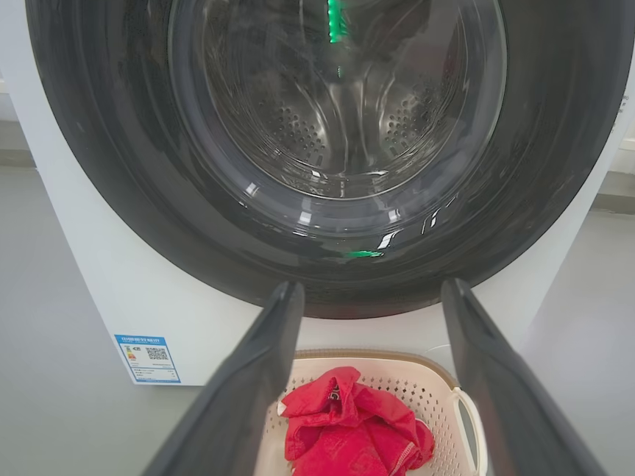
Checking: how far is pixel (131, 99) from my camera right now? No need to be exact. The camera is 0.39 m from pixel (131, 99).
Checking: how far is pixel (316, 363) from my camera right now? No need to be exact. The camera is 0.54 m from pixel (316, 363).
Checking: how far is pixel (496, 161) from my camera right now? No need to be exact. The camera is 0.35 m from pixel (496, 161).
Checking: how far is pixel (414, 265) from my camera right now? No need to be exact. The camera is 0.43 m from pixel (414, 265).
